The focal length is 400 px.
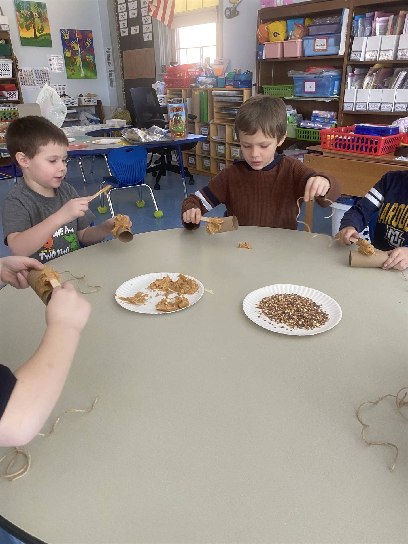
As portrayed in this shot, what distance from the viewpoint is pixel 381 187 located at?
5.12 ft

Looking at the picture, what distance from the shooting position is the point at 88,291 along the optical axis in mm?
1039

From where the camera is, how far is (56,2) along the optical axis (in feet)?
21.3

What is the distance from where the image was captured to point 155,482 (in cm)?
53

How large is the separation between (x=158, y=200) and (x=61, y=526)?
4170 millimetres

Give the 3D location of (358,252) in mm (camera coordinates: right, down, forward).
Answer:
(439, -56, 1127)

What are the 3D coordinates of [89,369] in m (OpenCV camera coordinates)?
(-0.22, 0.19, 0.75)

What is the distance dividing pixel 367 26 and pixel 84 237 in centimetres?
301

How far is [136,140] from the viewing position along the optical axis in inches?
144

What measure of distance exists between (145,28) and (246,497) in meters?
7.11

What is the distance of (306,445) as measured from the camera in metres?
0.58

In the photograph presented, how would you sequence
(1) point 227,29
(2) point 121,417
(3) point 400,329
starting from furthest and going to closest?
(1) point 227,29 → (3) point 400,329 → (2) point 121,417

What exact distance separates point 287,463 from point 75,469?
0.30m

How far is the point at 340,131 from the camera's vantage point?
9.96 ft

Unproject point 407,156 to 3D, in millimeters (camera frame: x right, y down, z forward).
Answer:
(1322, -752, 2576)

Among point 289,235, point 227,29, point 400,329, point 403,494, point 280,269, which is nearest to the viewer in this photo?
point 403,494

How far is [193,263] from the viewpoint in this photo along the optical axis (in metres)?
1.20

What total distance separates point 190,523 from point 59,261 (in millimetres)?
910

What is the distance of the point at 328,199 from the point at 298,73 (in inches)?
115

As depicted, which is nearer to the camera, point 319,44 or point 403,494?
point 403,494

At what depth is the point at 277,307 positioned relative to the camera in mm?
914

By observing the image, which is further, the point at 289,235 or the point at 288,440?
the point at 289,235

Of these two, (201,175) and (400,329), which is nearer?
(400,329)
